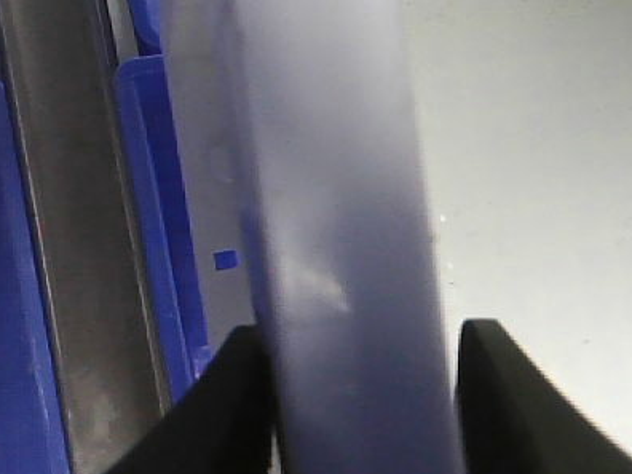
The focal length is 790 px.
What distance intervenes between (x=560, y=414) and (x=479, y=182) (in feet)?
0.69

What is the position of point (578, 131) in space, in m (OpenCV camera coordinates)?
(0.103, -0.041, 0.301)

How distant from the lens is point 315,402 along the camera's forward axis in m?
0.09

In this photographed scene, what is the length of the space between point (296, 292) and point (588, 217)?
23.8cm

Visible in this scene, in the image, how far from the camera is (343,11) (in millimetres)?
85

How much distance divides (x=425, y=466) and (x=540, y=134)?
0.23 metres

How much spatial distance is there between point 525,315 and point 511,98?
83 mm

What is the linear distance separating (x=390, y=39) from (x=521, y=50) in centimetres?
22.7

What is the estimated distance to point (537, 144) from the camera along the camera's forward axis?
298mm

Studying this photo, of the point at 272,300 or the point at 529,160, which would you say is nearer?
the point at 272,300

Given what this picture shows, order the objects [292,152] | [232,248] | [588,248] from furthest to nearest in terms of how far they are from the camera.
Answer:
[588,248], [232,248], [292,152]

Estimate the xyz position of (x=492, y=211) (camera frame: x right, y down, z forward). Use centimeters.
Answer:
(6.7, -1.0, 29.6)

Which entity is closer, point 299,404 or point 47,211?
point 299,404

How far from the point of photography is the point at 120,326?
12.32 inches

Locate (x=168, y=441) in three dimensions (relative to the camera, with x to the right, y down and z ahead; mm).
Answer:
(-16, 22, 87)

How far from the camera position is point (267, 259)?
0.09 metres

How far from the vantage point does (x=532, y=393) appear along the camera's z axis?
0.09 metres

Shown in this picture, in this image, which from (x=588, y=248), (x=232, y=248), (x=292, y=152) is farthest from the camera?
(x=588, y=248)

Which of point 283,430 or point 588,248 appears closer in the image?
point 283,430

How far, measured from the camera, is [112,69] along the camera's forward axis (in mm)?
318

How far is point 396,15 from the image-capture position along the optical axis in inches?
3.35

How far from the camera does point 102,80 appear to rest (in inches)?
12.48
